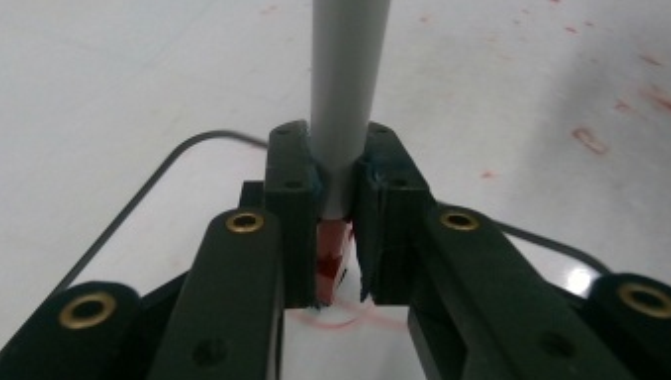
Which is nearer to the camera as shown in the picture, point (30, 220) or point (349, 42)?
point (349, 42)

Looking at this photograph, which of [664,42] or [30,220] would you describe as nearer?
[30,220]

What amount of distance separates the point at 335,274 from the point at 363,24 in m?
0.062

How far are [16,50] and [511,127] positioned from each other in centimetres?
24.0

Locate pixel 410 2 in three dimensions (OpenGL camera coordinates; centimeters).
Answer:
(4.0, 10.1, -23.5)

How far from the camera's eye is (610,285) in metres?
0.066

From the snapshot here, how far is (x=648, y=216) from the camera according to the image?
155 millimetres

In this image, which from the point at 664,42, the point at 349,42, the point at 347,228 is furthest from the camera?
the point at 664,42

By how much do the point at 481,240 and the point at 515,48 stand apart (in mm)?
170

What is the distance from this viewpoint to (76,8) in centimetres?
22.9

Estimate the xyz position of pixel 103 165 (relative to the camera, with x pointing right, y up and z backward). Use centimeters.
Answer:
(-9.2, 1.0, -16.4)

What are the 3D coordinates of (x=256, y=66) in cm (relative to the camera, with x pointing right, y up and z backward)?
(-3.8, 5.9, -20.1)

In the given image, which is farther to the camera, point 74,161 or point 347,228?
point 74,161

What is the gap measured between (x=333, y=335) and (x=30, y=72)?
7.54 inches

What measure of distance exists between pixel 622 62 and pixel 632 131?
4.6 centimetres

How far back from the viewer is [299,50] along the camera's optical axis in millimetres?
209

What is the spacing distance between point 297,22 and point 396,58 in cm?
5.7

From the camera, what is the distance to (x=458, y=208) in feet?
0.268

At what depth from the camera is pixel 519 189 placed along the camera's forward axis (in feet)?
0.530

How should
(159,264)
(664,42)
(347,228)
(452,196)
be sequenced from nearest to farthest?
(347,228) → (159,264) → (452,196) → (664,42)

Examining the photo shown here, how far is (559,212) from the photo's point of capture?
15.6 centimetres

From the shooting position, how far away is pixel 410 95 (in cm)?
19.0

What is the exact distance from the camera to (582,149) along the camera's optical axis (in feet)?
0.569
